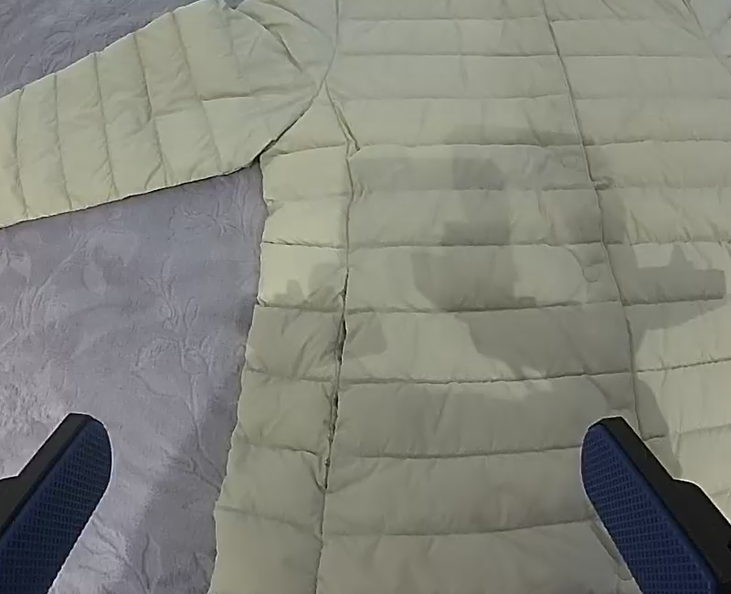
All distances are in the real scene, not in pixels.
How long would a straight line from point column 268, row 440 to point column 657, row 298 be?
roughly 25.5 centimeters
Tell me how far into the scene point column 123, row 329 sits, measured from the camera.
roughly 35.3 centimeters
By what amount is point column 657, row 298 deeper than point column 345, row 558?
roughly 5.7 centimeters
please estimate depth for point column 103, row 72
roughly 41.0 centimeters
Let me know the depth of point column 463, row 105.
roughly 38.7 centimeters
